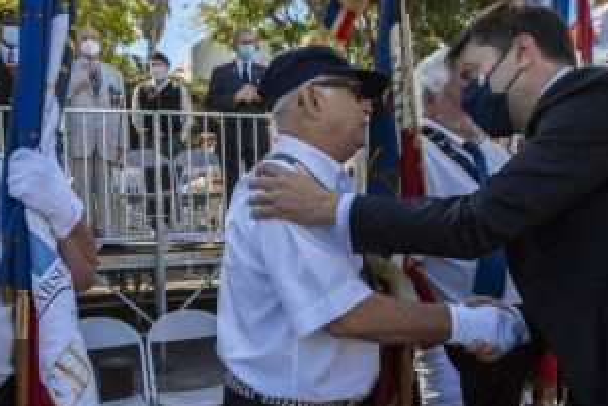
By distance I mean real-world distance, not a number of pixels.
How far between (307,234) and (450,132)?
121cm

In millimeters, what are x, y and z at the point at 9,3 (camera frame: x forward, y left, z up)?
(18170, 7388, 4975)

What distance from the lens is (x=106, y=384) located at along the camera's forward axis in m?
5.18

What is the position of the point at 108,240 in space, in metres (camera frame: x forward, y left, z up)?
(6.52, 1.79, -0.35)

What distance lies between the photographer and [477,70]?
217 cm

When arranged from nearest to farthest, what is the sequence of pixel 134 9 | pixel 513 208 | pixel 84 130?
pixel 513 208
pixel 84 130
pixel 134 9

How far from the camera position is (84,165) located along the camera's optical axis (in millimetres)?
6778

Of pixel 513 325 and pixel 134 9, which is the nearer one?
pixel 513 325

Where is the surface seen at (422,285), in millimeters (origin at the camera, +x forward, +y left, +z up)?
(2655, -437, -306)

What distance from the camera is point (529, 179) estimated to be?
68.1 inches

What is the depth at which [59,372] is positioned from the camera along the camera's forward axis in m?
2.00

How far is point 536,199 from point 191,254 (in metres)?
5.79

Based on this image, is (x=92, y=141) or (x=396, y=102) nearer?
(x=396, y=102)

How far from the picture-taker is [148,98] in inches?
326

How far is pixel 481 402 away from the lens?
2775mm

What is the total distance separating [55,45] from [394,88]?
1.20 metres

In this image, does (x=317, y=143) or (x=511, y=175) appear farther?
(x=317, y=143)

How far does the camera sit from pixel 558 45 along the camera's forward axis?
2079 millimetres

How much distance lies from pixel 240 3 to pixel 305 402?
53.1ft

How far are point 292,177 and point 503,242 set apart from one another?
59 centimetres

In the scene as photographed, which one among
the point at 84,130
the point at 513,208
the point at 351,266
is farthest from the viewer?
the point at 84,130

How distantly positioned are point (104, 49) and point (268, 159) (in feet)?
66.0

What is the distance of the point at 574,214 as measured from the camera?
5.87ft
